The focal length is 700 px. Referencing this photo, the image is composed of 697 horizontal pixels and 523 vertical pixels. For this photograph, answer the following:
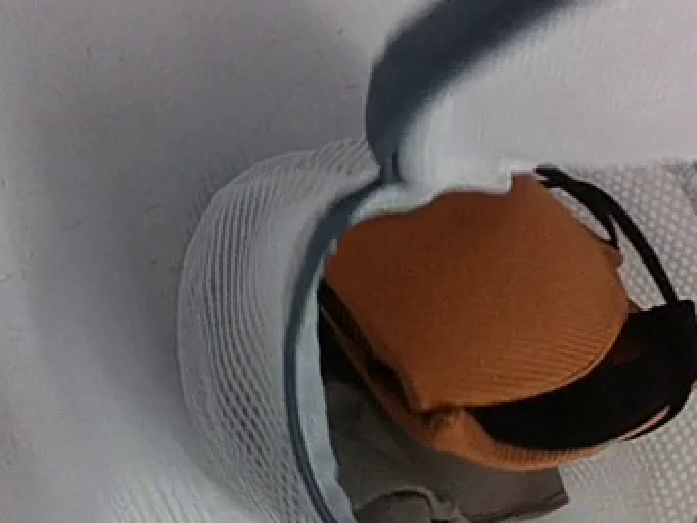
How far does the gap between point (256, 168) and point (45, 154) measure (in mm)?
85

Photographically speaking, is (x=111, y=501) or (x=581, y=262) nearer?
(x=581, y=262)

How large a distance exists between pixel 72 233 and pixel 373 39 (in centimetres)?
17.1

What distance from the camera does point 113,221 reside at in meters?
0.250

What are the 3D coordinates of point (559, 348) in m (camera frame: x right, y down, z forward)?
(0.052, 0.021, 0.166)

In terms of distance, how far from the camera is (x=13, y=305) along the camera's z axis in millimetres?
225

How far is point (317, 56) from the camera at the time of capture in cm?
31.1

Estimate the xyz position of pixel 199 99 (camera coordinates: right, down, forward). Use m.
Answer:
(-0.061, -0.067, 0.278)

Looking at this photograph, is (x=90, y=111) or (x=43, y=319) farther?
(x=90, y=111)

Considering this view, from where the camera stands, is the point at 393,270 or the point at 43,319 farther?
the point at 43,319

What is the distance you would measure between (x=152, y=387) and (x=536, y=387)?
0.143 m

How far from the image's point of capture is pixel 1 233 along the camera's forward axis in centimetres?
22.8

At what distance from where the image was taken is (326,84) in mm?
309

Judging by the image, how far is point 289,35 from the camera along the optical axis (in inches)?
12.03

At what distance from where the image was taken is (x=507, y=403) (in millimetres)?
161

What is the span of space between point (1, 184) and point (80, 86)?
0.050 metres

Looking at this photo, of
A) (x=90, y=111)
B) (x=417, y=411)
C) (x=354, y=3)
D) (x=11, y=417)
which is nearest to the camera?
(x=417, y=411)

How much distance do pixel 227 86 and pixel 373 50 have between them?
80 mm

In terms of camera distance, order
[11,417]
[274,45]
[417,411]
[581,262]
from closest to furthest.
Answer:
[417,411] < [581,262] < [11,417] < [274,45]

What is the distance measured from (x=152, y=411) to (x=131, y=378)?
0.55 inches

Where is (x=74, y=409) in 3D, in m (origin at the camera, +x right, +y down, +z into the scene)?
(-0.096, 0.050, 0.227)

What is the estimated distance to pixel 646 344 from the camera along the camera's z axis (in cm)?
18.0

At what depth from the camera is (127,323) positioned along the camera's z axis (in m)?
0.244
